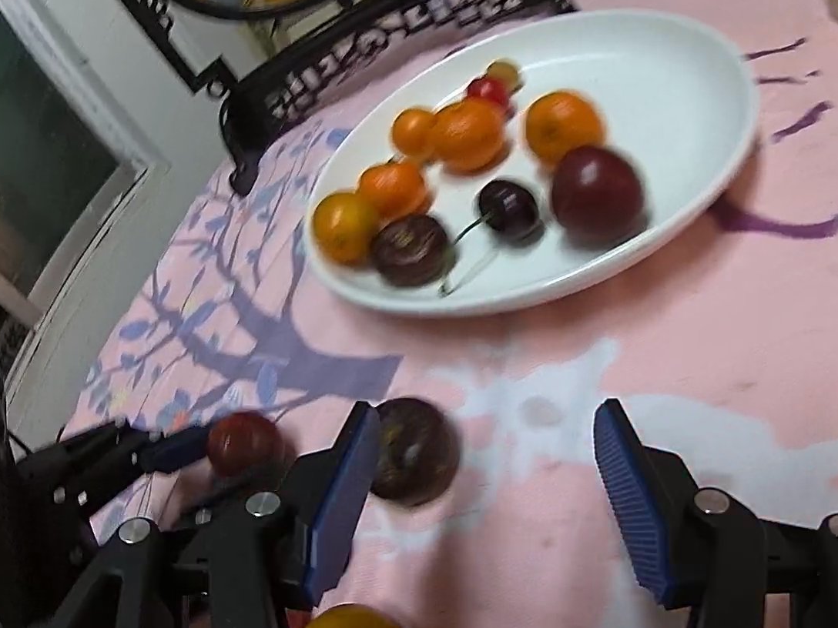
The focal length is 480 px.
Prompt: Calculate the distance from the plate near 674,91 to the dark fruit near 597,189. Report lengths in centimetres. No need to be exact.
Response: 12 centimetres

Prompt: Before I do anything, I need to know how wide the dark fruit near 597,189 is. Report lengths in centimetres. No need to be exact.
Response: 4 centimetres

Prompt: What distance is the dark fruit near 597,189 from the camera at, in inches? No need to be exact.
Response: 7 inches

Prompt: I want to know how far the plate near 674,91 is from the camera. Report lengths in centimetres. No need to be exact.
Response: 23 centimetres

